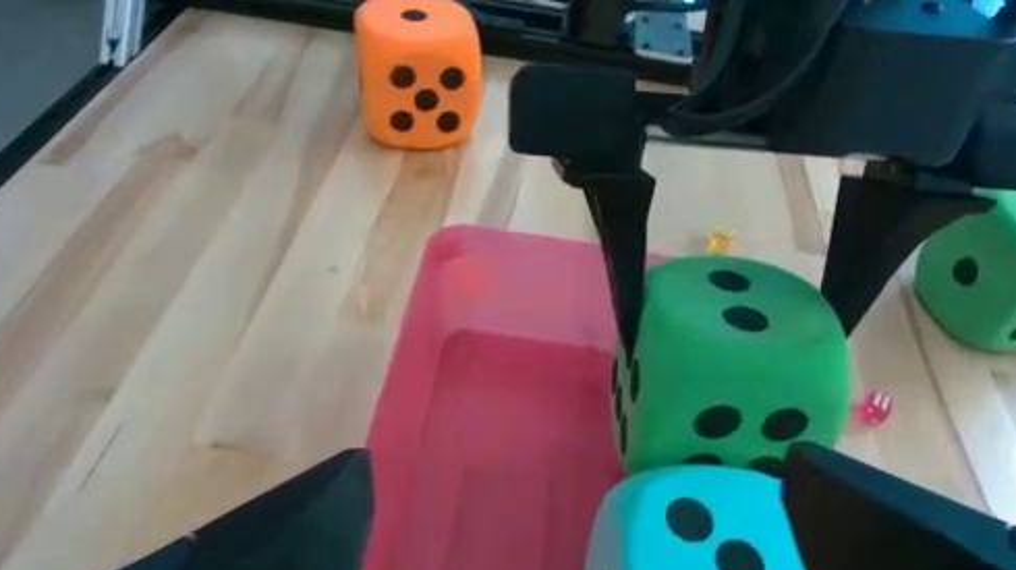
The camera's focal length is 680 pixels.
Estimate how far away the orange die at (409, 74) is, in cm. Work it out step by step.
True size ≈ 8.0 cm
Opposite edges: (359, 74), (480, 74)
Size in the image = 480 − 359 = 121 px
Distance from the camera = focal length × true size / size in the image = 680 × 8.0 / 121 = 45.0 cm
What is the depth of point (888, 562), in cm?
8.2
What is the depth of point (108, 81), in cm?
50.3
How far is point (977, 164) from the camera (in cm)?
21.9
